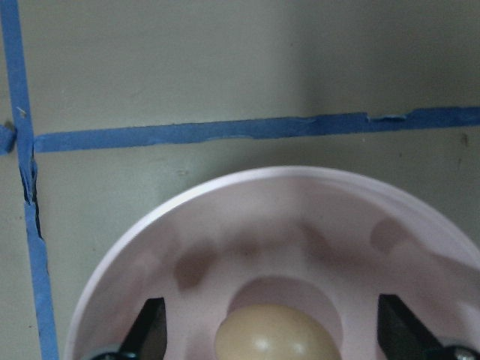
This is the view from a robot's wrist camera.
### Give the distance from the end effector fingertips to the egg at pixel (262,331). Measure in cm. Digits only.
1.5

